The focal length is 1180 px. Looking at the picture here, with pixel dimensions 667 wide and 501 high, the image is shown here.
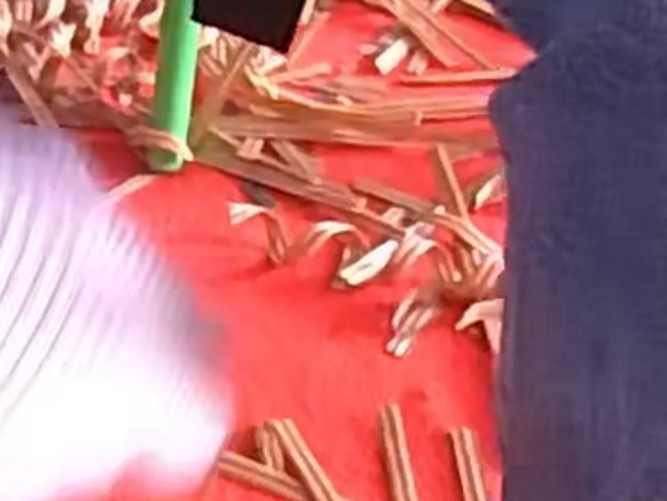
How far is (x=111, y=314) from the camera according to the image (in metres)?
0.24

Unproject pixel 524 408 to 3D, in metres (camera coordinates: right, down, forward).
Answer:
(0.041, 0.034, 0.263)

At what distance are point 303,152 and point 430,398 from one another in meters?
0.22

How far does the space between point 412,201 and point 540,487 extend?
50.9cm

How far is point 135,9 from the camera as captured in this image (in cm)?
90.9

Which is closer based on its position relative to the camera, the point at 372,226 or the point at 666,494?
the point at 666,494

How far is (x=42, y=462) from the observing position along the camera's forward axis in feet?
0.74

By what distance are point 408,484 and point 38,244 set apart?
40.2cm

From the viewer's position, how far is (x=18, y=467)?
0.22 meters

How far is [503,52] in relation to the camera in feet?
3.13

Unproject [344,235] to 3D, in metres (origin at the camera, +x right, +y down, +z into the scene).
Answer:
(0.006, -0.009, 0.730)

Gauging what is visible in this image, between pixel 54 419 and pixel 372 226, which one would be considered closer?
pixel 54 419

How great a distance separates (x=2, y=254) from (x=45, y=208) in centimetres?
1.3

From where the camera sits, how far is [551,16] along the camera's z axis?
7.09 inches

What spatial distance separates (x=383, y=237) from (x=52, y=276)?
51.1 cm

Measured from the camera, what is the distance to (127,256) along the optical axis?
24.5 cm

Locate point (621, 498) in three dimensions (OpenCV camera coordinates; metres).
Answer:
(0.055, 0.048, 0.237)

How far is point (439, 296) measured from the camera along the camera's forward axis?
713 millimetres

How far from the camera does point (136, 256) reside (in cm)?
24.7

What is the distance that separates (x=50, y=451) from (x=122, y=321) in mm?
30
